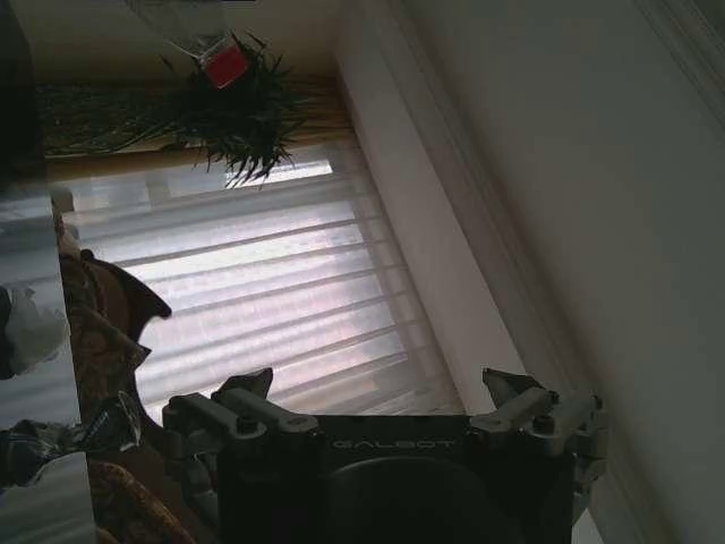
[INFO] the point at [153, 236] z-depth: 2.6 m.
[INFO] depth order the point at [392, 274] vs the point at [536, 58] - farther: The point at [392, 274].
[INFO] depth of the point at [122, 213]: 2.6 m.
